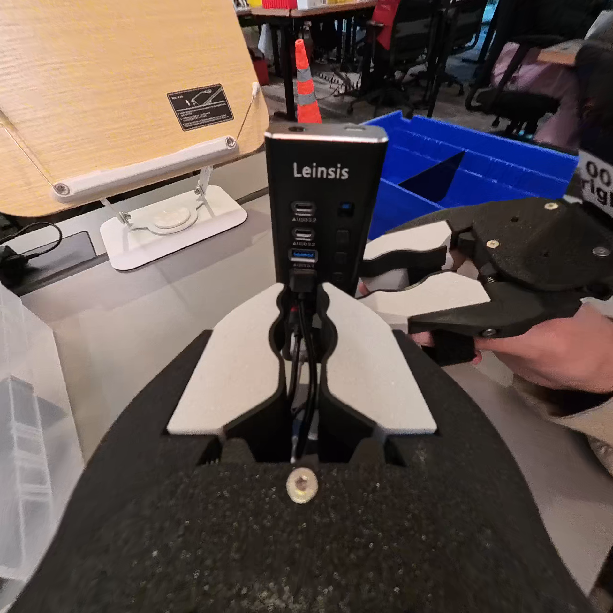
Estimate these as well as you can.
Input: So is the surface at (x=222, y=352) further from the camera than 0.036m, would you say? Write 1 for yes and 0 for no.
Output: 1
Input: camera-to-surface at (x=39, y=262) minus camera-to-surface at (x=0, y=77) in metres? Leave out the unit.
Output: 0.164
Input: The surface at (x=152, y=214) — depth in metres? Leave out the unit.
Output: 0.467
Input: How distant is the surface at (x=39, y=262) from the surface at (x=152, y=214) in metres? Leave out the unit.
Output: 0.183
